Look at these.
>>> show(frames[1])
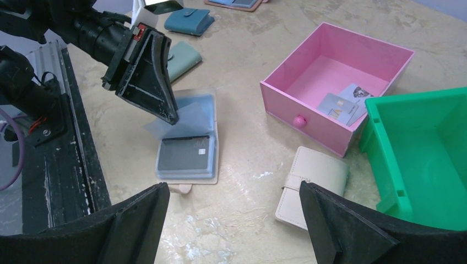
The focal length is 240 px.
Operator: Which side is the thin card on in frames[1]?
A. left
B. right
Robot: B
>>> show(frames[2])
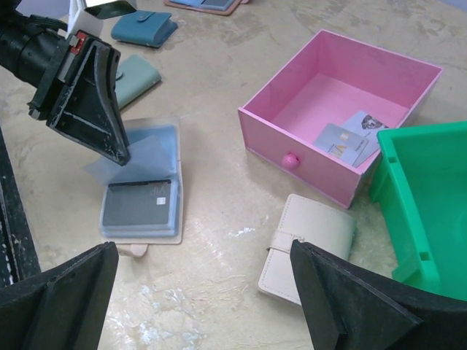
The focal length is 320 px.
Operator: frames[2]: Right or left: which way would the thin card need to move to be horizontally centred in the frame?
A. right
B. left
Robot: B
